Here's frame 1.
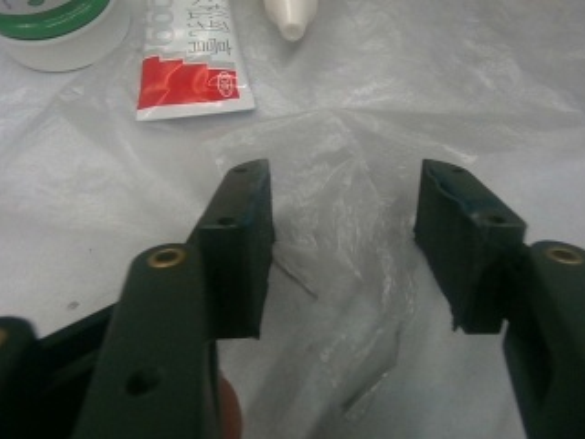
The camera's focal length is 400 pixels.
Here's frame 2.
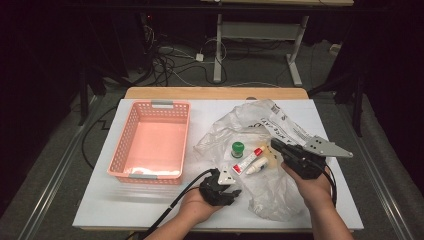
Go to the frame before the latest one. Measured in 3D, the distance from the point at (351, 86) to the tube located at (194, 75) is 1.9 inches.
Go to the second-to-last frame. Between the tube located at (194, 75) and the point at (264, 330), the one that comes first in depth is the point at (264, 330).
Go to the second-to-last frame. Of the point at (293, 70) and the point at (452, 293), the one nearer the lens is the point at (452, 293).
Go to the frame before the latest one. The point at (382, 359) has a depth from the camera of 3.6 inches.
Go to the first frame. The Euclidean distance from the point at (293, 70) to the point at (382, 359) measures 3.6 inches.
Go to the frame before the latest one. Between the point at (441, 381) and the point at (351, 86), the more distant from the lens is the point at (351, 86).
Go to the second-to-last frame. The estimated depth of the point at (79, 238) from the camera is 4.2 inches.
